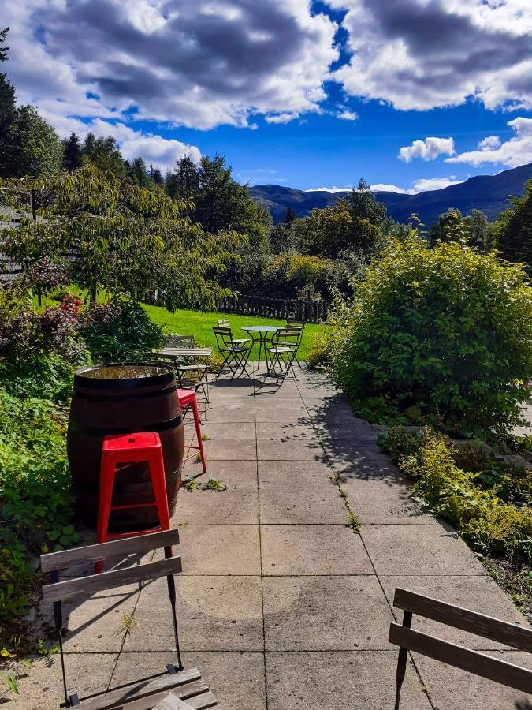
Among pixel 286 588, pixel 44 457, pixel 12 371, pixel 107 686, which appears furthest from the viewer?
pixel 12 371

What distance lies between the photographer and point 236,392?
27.0 feet

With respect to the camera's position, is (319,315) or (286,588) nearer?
(286,588)

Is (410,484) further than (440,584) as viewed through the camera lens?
Yes

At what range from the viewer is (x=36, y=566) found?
316 cm

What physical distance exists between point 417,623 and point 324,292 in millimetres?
19521

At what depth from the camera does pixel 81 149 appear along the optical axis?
7538 cm

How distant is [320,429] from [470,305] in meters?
2.77

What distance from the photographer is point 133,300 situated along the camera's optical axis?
970 centimetres

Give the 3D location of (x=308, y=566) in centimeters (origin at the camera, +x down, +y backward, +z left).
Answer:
(149, -332, -30)

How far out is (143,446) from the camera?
10.4 feet

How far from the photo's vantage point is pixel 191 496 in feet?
14.4

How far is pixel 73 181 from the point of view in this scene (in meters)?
7.84

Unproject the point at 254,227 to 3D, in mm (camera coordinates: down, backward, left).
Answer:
(-13351, -49406, 1157)

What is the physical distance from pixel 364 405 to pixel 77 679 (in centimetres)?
574

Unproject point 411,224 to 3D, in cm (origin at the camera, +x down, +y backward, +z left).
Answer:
(-232, -839, -260)

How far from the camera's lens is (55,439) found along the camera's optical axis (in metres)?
4.82

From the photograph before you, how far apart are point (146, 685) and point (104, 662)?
21.6 inches

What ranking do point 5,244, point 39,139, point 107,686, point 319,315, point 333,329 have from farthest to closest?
1. point 39,139
2. point 319,315
3. point 333,329
4. point 5,244
5. point 107,686

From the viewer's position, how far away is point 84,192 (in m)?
8.07

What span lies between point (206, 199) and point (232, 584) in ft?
163

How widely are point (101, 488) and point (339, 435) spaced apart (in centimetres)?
378

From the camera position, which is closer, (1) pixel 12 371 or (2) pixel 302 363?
(1) pixel 12 371
